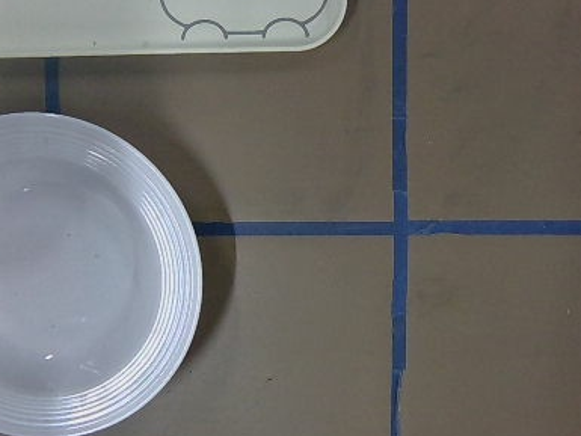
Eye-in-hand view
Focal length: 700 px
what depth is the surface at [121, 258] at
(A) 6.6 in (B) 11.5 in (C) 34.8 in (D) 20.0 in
(D) 20.0 in

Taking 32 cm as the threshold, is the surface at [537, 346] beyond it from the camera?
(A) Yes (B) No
(A) Yes

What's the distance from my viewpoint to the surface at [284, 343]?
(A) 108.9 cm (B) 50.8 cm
(B) 50.8 cm

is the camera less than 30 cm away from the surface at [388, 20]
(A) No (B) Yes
(A) No

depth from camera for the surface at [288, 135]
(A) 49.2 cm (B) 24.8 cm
(A) 49.2 cm

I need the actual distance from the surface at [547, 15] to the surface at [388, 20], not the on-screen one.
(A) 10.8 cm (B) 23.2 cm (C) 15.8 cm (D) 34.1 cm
(A) 10.8 cm

